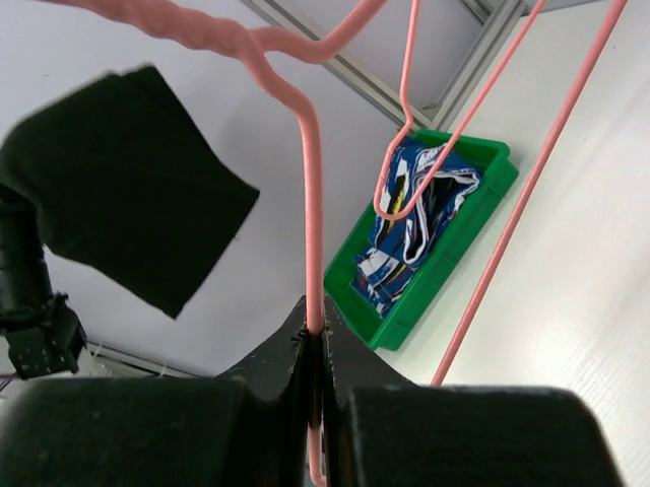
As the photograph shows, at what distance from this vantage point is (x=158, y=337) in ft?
2.803

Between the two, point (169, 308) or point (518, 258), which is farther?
point (518, 258)

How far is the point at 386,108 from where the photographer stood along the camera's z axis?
74.4 cm

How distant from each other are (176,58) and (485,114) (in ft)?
1.837

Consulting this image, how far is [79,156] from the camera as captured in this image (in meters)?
0.458

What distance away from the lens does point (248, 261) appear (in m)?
0.854

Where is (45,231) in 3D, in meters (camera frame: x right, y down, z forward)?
(-0.315, -0.017, 0.443)

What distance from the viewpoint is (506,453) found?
0.030 meters

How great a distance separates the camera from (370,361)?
0.086 metres

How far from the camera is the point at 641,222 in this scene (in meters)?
0.433

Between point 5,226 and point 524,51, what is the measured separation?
0.834 m

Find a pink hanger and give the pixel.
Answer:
(311, 203)

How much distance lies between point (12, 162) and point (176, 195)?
176mm

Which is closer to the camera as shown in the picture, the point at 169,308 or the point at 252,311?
the point at 169,308

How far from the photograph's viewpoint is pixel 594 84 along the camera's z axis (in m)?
0.563

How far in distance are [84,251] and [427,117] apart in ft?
2.091

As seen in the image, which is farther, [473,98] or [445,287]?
[473,98]

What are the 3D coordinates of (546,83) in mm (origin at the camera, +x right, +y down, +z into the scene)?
(359, -264, 636)
